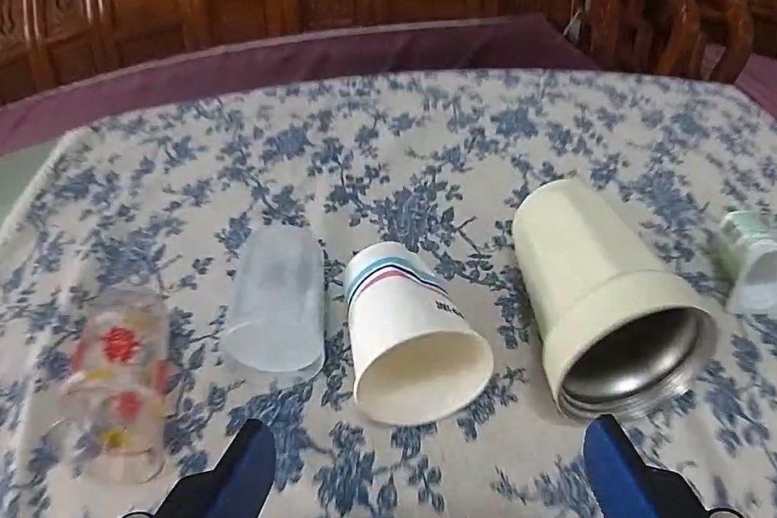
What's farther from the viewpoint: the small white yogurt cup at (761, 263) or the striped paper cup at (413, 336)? The small white yogurt cup.
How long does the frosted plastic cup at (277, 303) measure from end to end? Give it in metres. 0.091 metres.
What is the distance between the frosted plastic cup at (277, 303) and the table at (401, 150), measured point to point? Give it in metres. 0.244 metres.
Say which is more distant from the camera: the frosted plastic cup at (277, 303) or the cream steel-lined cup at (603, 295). The frosted plastic cup.
